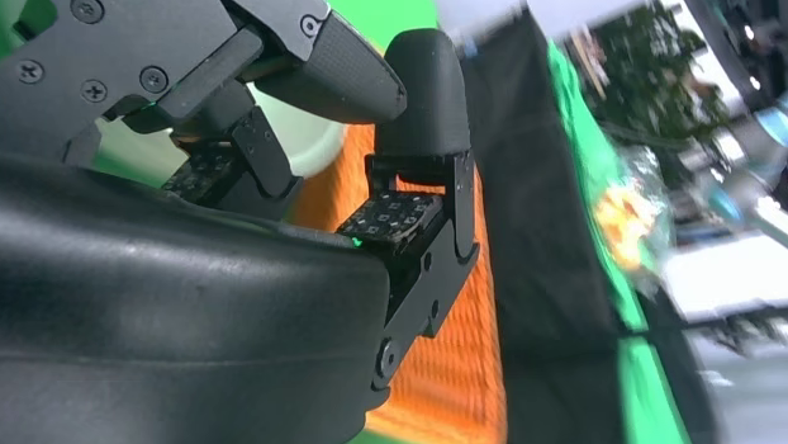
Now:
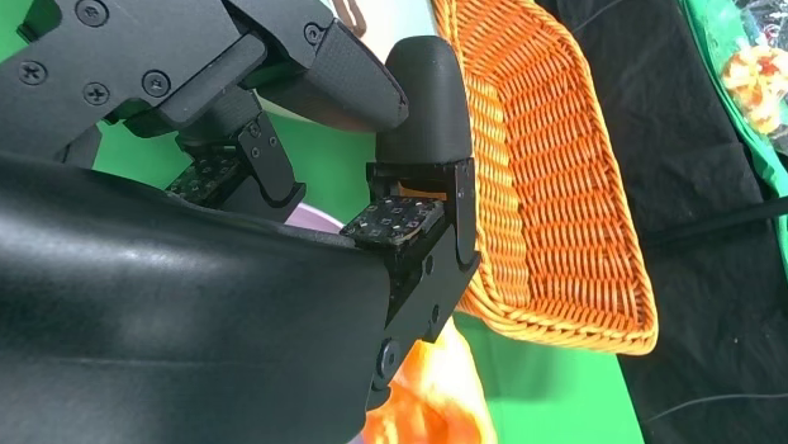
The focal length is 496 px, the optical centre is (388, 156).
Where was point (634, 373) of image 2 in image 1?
out of view
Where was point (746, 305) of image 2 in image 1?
[589, 427]
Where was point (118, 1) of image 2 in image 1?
moved
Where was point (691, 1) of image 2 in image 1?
[576, 140]
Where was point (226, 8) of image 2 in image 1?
on the gripper
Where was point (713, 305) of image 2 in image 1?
[561, 424]
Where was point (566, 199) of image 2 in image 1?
hidden
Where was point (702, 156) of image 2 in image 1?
[569, 281]
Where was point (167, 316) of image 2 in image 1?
on the gripper
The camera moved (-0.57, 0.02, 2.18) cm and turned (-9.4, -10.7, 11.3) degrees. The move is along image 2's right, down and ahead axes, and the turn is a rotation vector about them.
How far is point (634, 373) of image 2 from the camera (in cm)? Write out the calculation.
Same point in image 1: out of view, so can't triangulate
Depth: about 77.7 cm
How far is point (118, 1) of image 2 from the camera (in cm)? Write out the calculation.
Same point in image 1: it moved, so can't triangulate
Depth: about 8.5 cm
